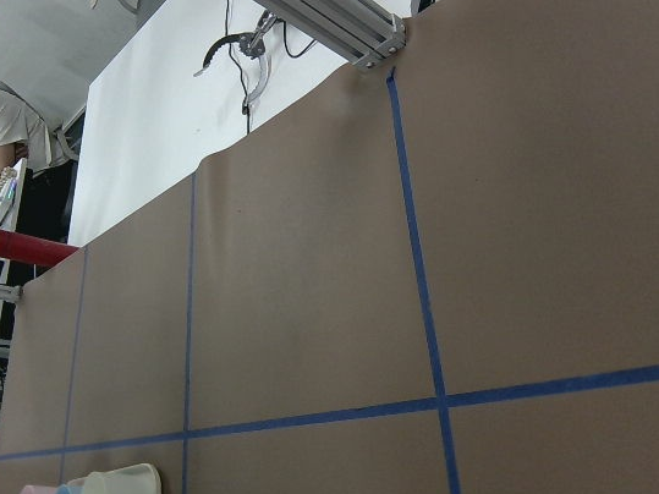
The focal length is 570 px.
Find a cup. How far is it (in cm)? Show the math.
Position in the image: (131, 487)
Edges: (83, 486), (160, 486)
Size in pixels = 160 - 83 = 77 px
Actual size ≈ 10.1 cm
Distance = focal length · actual size / size in pixels = 570 · 10.1 / 77 = 74.8 cm
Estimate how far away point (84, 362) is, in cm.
104.1
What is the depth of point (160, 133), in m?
1.290
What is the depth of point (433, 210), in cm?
53.9
